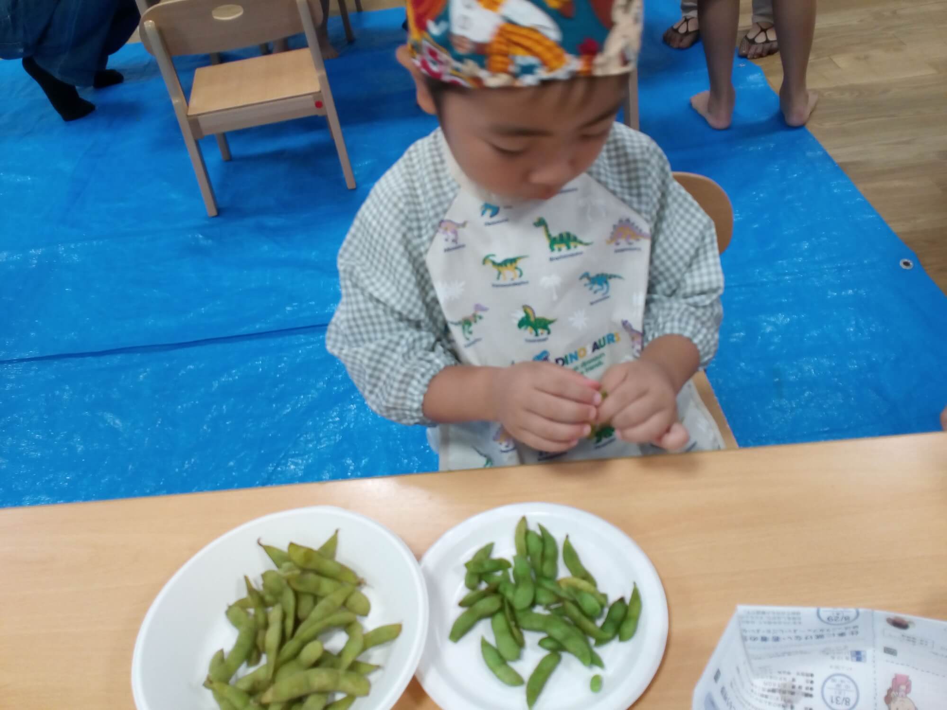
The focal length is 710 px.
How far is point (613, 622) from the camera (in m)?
0.63
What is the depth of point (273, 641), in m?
0.63
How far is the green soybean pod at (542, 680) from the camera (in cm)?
60.4
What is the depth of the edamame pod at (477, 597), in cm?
65.6
